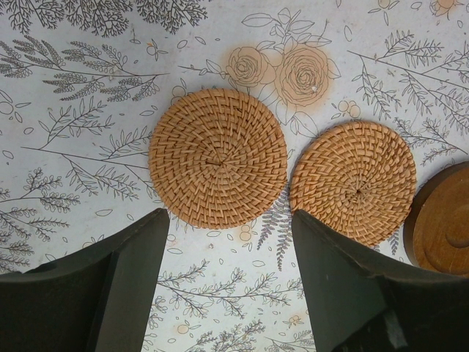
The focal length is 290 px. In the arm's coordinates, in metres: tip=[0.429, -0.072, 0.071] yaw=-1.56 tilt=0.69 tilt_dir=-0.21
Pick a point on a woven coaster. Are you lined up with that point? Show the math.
Woven coaster: pixel (217, 163)
Where the gripper would land, going straight down: (216, 190)
Error right in the picture ≈ 0.000 m
Error up in the picture ≈ 0.020 m
Picture right, in the arm's axes = (cos(yaw), sin(yaw)) = (cos(-1.56), sin(-1.56)) = (0.011, -1.000)
Picture up, in the arm's axes = (-sin(yaw), cos(yaw)) = (1.000, 0.011)
Move = error right · picture right + error up · picture up = 0.000 · (0.011, -1.000) + 0.020 · (1.000, 0.011) = (0.020, 0.000) m
New position = tip + move = (0.429, -0.072) + (0.020, 0.000) = (0.449, -0.072) m
Distance to move = √(0.020² + 0.000²) = 0.02000 m
Lined up (within 0.02 m)? 0.02000 ≥ 0.02, so no
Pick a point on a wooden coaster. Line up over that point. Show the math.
Wooden coaster: pixel (437, 223)
Where the gripper would land, going straight down: (216, 190)
Error right in the picture ≈ 0.185 m
Error up in the picture ≈ -0.035 m
Picture right, in the arm's axes = (cos(yaw), sin(yaw)) = (cos(-1.56), sin(-1.56)) = (0.011, -1.000)
Picture up, in the arm's axes = (-sin(yaw), cos(yaw)) = (1.000, 0.011)
Move = error right · picture right + error up · picture up = 0.185 · (0.011, -1.000) + (-0.035) · (1.000, 0.011) = (-0.033, -0.185) m
New position = tip + move = (0.429, -0.072) + (-0.033, -0.185) = (0.396, -0.257) m
Distance to move = √((-0.033)² + (-0.185)²) = 0.188 m
Lined up before moving (within 0.02 m)? 0.188 ≥ 0.02, so no
